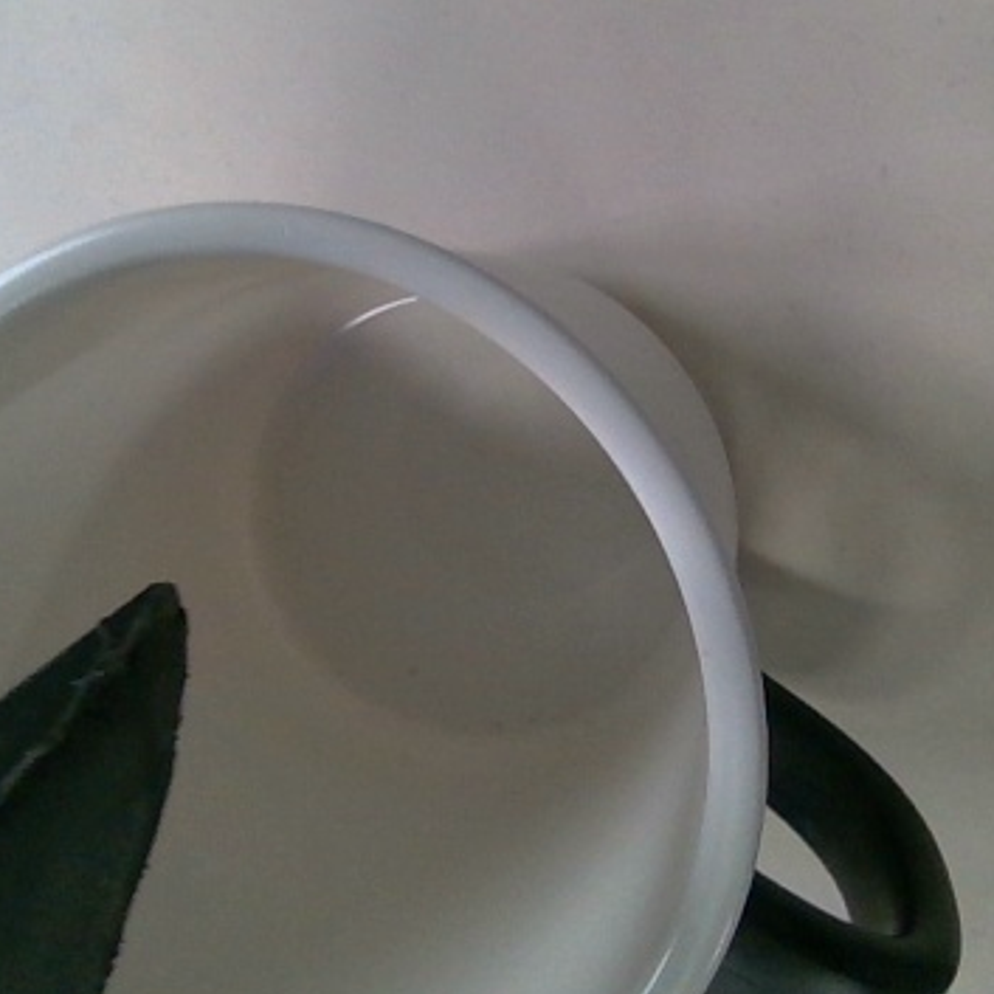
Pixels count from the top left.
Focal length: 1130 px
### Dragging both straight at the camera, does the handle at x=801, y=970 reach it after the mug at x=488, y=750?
no

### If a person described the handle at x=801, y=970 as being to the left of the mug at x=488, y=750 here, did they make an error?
yes

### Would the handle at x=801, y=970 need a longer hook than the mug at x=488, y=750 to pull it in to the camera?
no

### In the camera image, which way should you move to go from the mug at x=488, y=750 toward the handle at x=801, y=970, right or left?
right

